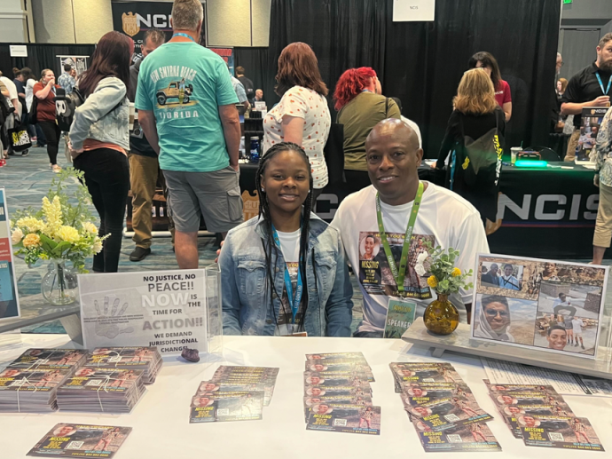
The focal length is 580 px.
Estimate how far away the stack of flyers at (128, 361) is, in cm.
139.9
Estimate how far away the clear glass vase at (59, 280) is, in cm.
156.1
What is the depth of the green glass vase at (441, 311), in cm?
152.8
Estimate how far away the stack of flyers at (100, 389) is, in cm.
123.9
